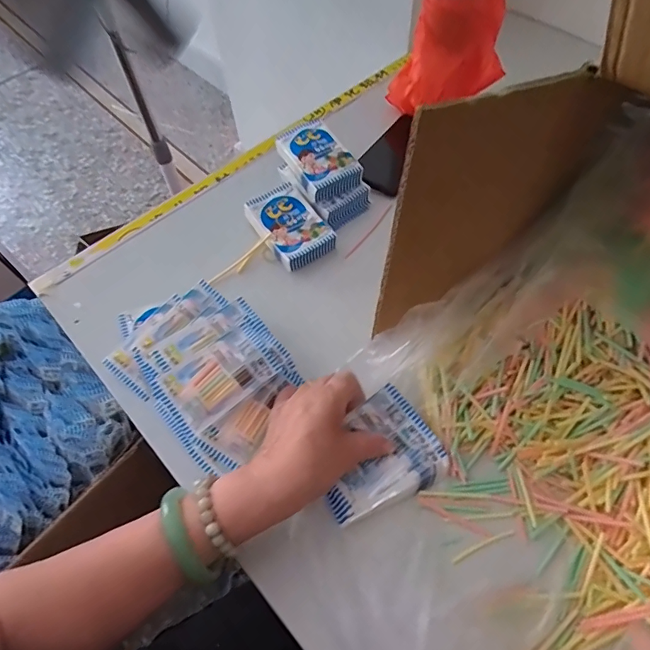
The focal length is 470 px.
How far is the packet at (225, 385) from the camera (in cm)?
43.0
